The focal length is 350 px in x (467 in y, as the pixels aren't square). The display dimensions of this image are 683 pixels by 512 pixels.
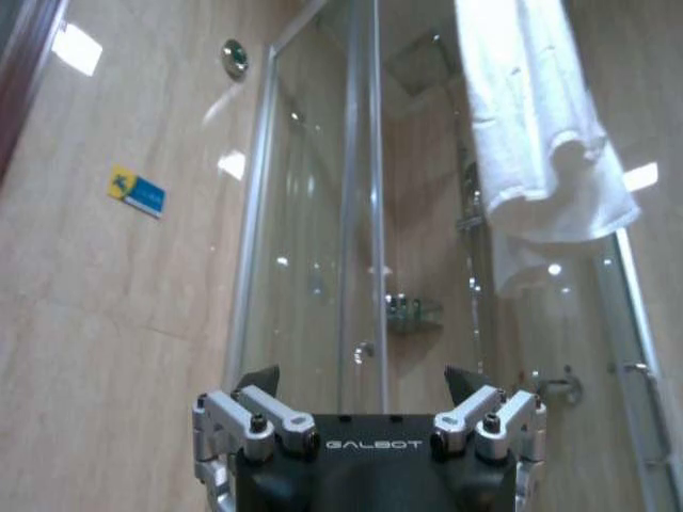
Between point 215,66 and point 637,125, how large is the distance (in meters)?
1.443

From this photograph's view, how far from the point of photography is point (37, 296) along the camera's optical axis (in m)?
0.652

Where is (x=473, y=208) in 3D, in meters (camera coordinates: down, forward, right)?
(-0.166, 1.455, 0.543)

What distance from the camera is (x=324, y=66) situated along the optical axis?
3.608 feet

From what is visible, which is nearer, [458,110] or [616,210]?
[616,210]

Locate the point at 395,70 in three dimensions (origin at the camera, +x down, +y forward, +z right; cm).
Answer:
(-59.3, 143.7, 21.2)

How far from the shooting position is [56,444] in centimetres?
63.1

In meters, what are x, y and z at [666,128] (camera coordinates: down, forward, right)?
(-0.332, 1.154, 1.079)

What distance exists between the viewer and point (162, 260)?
32.85 inches

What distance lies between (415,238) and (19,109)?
54.40 inches

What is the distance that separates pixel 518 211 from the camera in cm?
61.7

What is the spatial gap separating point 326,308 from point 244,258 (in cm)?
33.3

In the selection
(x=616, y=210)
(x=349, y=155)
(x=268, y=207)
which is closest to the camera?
(x=616, y=210)

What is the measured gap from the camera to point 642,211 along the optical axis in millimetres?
1131

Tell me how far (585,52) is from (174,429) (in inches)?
69.00

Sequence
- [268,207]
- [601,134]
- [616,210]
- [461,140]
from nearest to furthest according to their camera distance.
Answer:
[616,210]
[601,134]
[268,207]
[461,140]

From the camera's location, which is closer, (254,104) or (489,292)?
(254,104)

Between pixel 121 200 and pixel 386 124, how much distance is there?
1343mm

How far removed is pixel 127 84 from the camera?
857 millimetres

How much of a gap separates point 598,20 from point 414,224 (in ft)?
3.128

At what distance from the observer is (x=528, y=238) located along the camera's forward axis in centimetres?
64.6

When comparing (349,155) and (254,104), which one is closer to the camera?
(349,155)

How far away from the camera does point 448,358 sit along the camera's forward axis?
1436 millimetres
